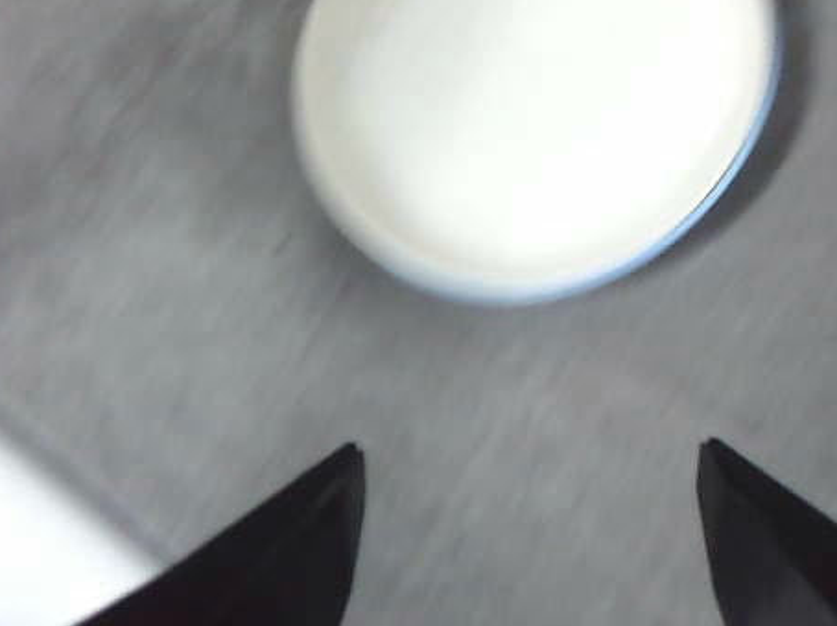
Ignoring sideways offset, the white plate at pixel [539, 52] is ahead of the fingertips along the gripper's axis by 0.275 m.
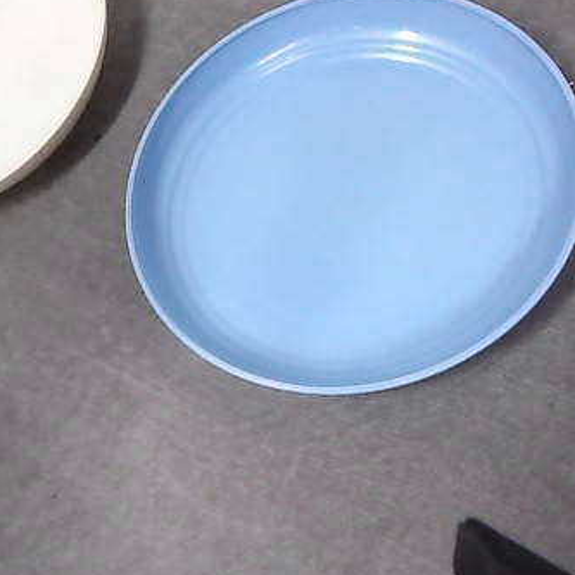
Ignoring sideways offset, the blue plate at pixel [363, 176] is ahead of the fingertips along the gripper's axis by 0.263 m.
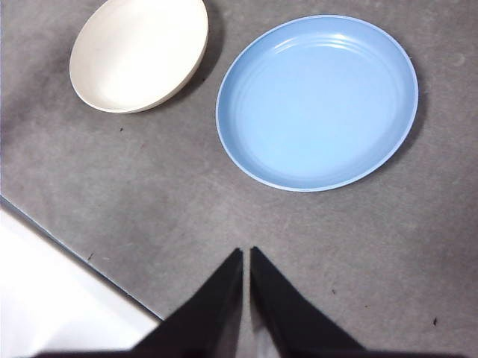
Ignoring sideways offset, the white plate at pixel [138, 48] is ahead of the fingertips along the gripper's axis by 0.385 m.
